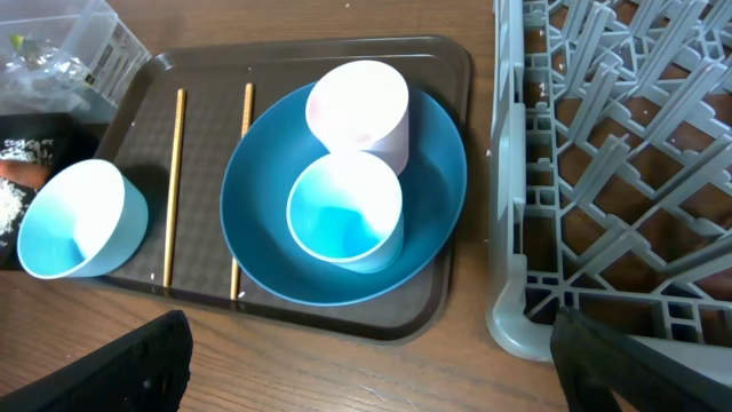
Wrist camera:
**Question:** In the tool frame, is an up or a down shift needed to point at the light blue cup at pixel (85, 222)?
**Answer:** Down

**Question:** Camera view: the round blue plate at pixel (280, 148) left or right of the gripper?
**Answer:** Left

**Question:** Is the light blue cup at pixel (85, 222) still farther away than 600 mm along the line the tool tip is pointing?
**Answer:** Nope

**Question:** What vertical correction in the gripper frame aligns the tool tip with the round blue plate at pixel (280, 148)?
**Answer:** 2.5 cm down

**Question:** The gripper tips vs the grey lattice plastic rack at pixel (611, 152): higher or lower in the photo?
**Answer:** Lower

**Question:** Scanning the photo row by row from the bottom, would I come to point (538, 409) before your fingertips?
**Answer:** Yep

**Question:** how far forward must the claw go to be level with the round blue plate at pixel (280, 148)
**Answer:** Around 26.5 cm

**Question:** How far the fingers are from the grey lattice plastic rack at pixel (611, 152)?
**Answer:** Around 21.7 cm

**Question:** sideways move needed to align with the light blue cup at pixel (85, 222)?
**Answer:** 29.9 cm left

